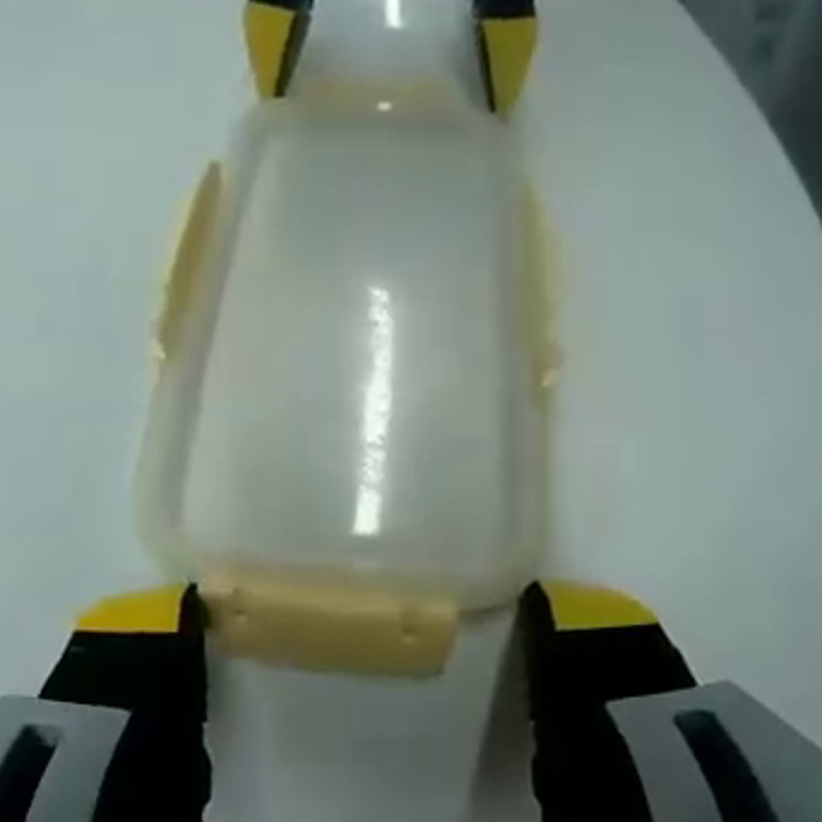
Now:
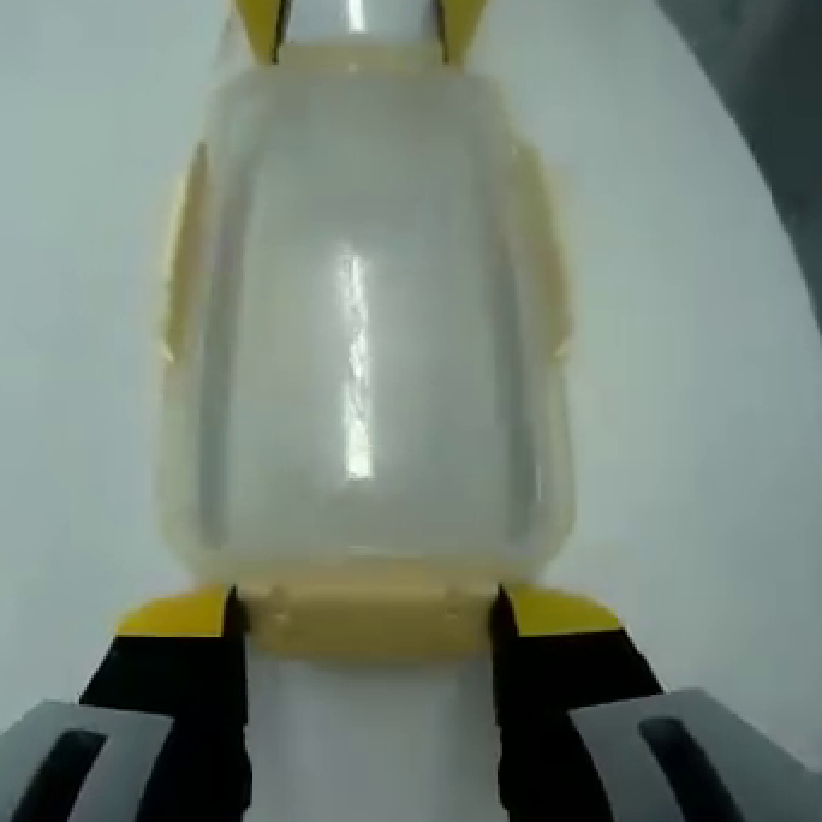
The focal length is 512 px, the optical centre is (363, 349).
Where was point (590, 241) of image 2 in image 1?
[642, 241]
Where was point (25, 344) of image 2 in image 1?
[23, 315]
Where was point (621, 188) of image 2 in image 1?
[671, 191]
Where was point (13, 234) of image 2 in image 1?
[26, 204]
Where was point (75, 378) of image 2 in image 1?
[72, 353]
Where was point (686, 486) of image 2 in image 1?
[746, 507]
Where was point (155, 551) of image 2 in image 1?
[139, 552]
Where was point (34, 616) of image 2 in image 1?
out of view
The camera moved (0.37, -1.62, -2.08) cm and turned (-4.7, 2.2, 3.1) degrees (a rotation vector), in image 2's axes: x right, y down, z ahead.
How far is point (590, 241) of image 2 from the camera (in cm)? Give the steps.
In image 1: (642, 241)
Lens distortion: too large to triangulate
Depth by eye ≈ 18.7 cm
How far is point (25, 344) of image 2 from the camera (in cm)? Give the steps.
In image 1: (23, 315)
Lens distortion: too large to triangulate
Depth by eye ≈ 17.2 cm
